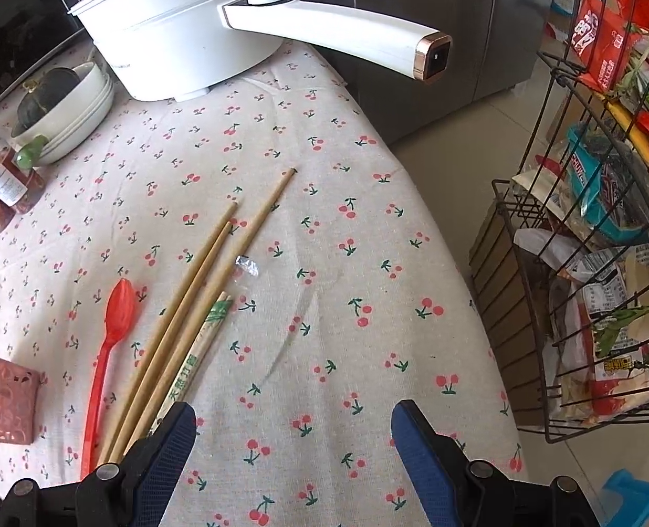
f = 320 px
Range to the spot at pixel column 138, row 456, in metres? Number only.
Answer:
0.07
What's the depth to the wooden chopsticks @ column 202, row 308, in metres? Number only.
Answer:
0.19
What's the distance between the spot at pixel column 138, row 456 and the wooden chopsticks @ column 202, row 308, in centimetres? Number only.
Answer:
13
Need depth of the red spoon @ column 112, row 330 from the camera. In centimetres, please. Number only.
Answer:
19
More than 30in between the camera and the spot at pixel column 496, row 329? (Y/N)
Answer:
N
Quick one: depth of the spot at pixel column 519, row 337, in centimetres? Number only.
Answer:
31
